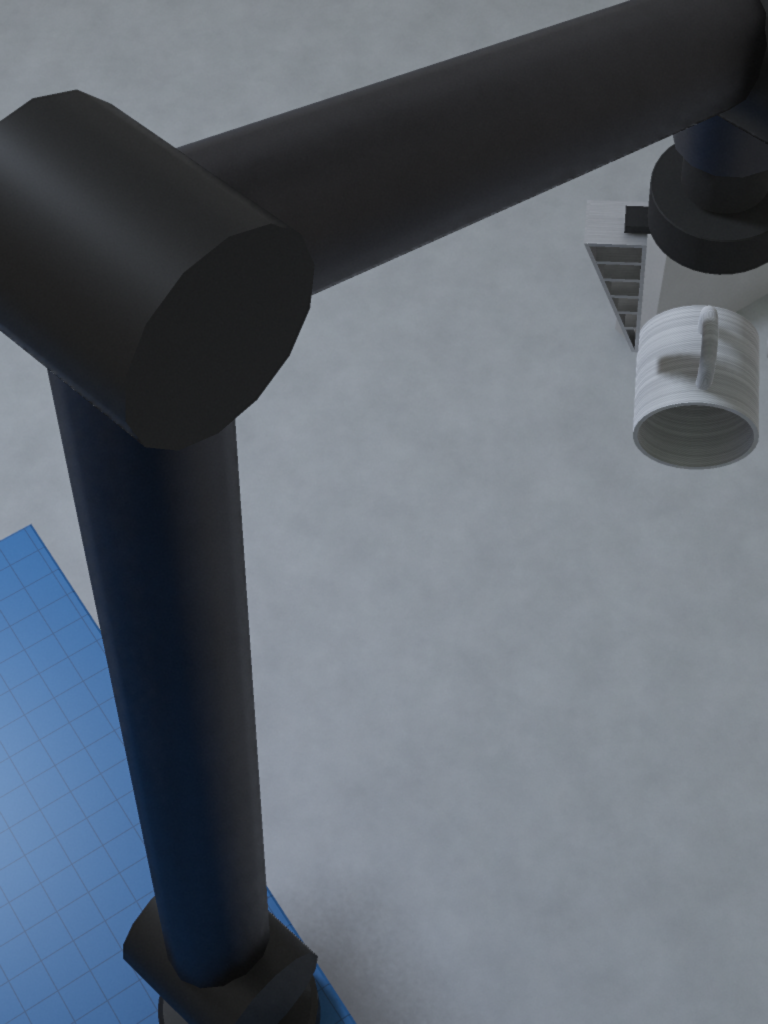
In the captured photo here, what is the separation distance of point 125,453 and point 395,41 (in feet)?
6.982

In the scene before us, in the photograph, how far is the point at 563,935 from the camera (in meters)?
1.752

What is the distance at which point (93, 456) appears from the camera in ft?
1.806

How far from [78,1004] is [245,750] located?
1.493ft

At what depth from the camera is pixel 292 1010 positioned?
3.497ft

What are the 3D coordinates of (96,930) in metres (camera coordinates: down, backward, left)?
(0.296, -1.136, 0.204)

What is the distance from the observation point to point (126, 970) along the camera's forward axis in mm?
1119

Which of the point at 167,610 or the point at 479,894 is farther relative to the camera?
the point at 479,894

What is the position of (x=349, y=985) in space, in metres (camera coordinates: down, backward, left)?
(0.511, -1.729, 0.037)

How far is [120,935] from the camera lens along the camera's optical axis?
113.3 cm

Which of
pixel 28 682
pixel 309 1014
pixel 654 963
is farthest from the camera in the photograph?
pixel 654 963

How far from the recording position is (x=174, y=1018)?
3.496 feet

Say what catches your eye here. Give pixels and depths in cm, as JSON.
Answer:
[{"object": "mug", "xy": [697, 374], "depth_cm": 101.4}]

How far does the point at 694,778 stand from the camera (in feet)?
6.058

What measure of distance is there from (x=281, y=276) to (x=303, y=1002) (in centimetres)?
69.3

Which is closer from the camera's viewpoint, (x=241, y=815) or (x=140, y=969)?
(x=241, y=815)

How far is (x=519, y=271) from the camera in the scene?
227.2 cm

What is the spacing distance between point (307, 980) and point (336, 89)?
1.762 m
